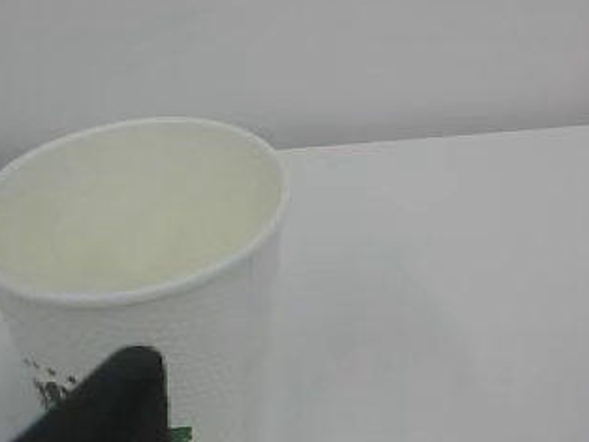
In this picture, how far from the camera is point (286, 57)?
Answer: 496 mm, roughly.
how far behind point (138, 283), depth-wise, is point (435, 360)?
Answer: Roughly 48 mm farther from the camera.
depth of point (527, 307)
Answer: I'd say 386 mm.
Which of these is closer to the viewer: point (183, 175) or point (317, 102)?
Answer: Point (183, 175) sits closer.
